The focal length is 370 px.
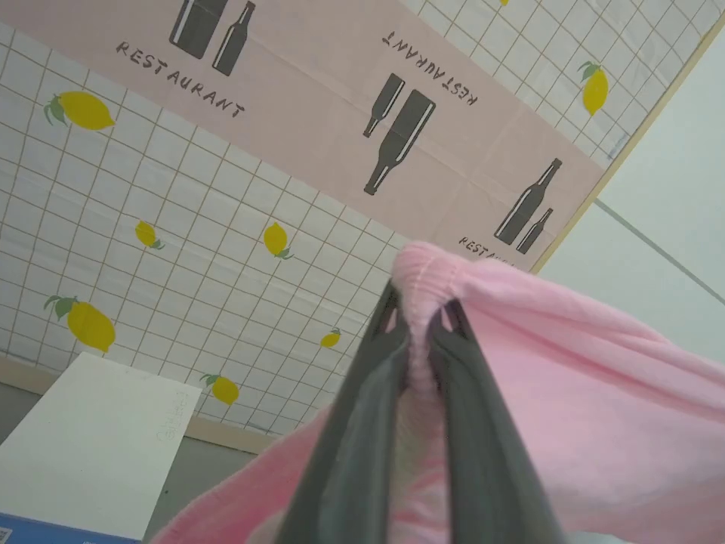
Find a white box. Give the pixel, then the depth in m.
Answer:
(91, 446), 0.580 m

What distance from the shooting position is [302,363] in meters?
0.76

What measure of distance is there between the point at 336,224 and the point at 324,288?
0.410 ft

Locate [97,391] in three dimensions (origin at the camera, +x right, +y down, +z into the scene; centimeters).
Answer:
(-44.3, 20.0, 66.4)

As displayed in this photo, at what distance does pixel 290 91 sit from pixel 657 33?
0.62 m

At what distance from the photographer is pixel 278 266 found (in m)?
0.67

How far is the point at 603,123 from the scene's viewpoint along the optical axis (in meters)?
0.59

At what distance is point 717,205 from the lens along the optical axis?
72.3cm

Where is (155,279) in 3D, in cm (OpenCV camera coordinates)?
(-36.2, 1.1, 68.6)

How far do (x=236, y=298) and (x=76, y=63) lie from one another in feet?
1.38

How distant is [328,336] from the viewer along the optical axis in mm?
738

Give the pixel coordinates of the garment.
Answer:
(603, 394)

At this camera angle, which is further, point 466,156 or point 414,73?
point 466,156

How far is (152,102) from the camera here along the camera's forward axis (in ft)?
1.84

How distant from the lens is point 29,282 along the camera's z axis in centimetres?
69.2

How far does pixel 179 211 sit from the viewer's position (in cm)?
63.4

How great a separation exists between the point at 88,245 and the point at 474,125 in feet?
2.22

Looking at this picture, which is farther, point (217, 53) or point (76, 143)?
point (76, 143)

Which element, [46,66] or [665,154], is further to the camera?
[665,154]
